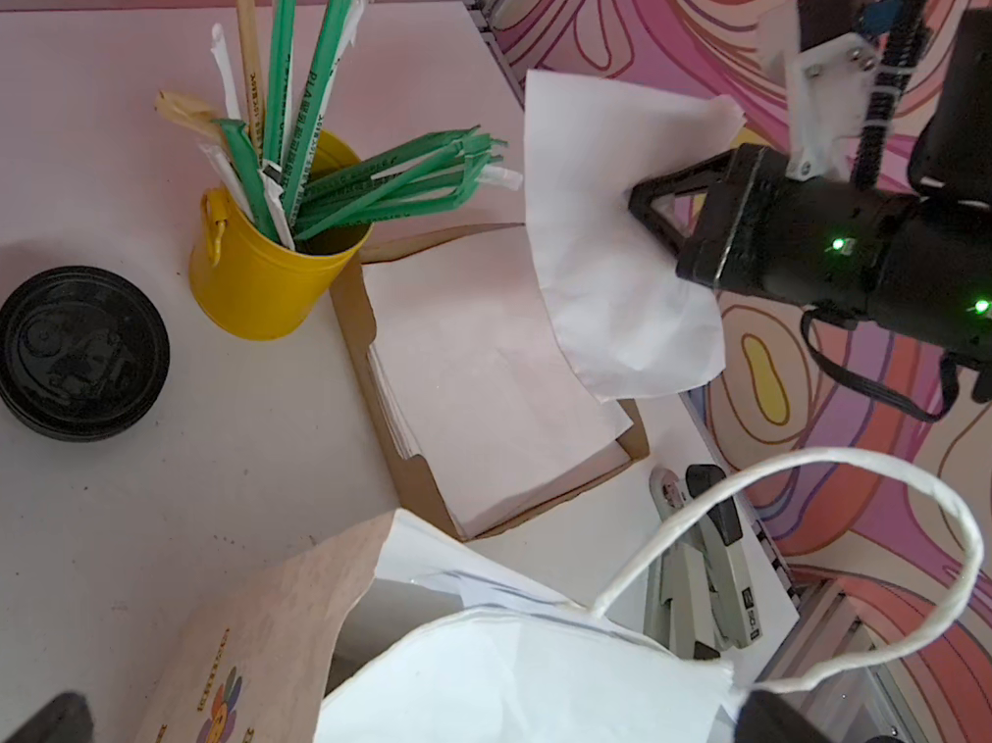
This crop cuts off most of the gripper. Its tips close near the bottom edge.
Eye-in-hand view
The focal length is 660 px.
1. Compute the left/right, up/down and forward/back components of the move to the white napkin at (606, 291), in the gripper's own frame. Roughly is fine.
right: 110 millimeters, down: 47 millimeters, forward: 286 millimeters
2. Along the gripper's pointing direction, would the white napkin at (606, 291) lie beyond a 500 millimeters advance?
no
